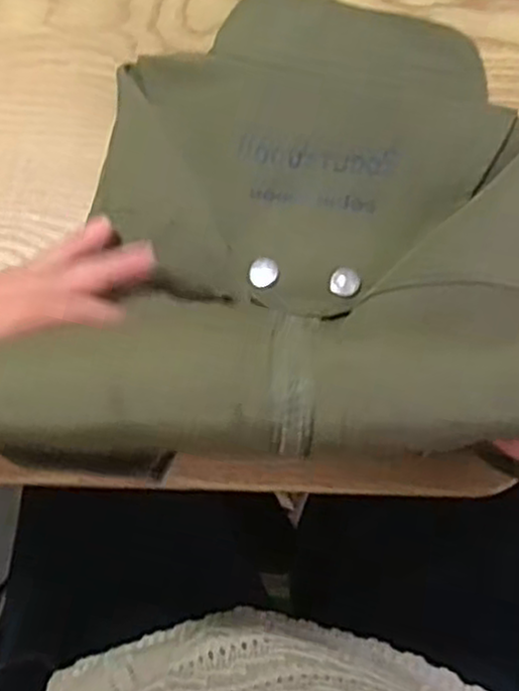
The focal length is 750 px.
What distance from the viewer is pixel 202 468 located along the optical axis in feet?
1.225

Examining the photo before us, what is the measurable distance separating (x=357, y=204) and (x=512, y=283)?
0.290ft

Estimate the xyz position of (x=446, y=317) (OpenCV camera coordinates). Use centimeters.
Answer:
(9.1, -1.5, 37.0)

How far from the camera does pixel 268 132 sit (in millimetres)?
403

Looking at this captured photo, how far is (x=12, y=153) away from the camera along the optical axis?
41.6 cm

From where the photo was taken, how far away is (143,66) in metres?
0.411

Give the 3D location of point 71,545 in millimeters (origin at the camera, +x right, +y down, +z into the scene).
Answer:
(-144, 149, 587)

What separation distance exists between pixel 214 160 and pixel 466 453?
0.642ft

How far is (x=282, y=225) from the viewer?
394mm

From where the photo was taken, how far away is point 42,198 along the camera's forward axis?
0.411m

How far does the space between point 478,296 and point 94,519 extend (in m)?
0.360

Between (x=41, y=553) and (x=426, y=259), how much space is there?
0.379m

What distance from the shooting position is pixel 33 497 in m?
0.607

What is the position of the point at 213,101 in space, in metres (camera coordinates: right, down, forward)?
(-0.026, -0.135, 0.400)

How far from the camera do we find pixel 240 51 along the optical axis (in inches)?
16.20

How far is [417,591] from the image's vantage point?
57.6cm
